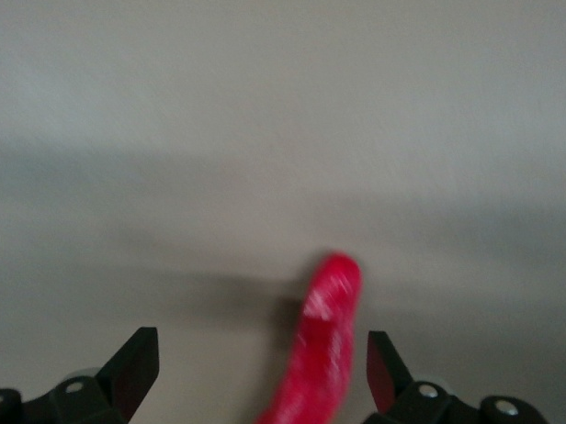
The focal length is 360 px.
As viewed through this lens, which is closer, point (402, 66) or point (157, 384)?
point (402, 66)

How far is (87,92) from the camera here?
0.204 m

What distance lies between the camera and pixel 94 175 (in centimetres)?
21.0

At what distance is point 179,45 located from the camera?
200mm

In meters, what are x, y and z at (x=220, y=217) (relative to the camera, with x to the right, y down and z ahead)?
(-0.037, 0.004, 0.212)

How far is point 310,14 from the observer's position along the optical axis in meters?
0.197

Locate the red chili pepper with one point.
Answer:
(324, 360)

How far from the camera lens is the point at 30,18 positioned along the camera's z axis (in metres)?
0.199

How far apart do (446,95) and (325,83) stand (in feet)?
0.226

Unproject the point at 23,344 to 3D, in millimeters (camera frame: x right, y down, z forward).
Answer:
(-164, 84, 223)

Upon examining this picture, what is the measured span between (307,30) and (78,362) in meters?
0.246

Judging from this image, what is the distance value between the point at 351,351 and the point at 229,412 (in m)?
0.095

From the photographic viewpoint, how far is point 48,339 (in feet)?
0.731

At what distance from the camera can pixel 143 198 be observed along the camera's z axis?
211 mm

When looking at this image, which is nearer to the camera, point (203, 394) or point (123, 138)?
point (123, 138)

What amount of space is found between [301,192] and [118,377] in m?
0.132

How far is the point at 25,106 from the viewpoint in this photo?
0.673 feet
